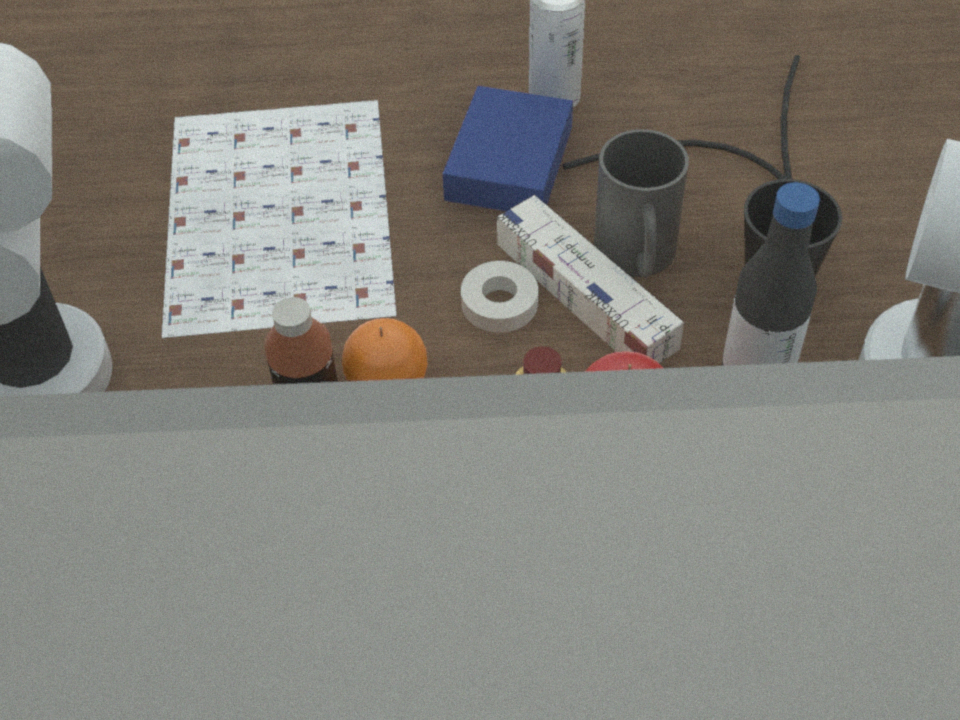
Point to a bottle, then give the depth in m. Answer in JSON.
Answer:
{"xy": [776, 286], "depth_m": 0.987}

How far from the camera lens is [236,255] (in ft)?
4.052

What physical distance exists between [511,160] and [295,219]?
21.5cm

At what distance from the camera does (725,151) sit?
1311 mm

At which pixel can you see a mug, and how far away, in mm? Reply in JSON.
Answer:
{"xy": [636, 210], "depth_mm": 1142}

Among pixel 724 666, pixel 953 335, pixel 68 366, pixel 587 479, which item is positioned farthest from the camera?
pixel 68 366

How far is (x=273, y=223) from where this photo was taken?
1.260 metres

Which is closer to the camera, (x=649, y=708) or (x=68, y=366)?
(x=649, y=708)

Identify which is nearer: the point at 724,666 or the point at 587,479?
the point at 587,479

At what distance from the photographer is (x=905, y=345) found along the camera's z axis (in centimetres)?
108.9

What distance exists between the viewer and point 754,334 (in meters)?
1.025

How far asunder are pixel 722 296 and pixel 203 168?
1.730ft

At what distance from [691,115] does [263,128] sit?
439mm

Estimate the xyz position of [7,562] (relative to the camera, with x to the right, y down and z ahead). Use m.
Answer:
(-0.202, 0.087, 0.561)

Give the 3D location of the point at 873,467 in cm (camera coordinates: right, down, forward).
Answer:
(15.8, 4.3, 52.8)

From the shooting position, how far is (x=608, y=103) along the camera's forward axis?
135.9 centimetres

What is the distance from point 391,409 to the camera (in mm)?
495

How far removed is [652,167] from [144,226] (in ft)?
1.596

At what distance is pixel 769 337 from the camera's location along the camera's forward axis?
1.021m
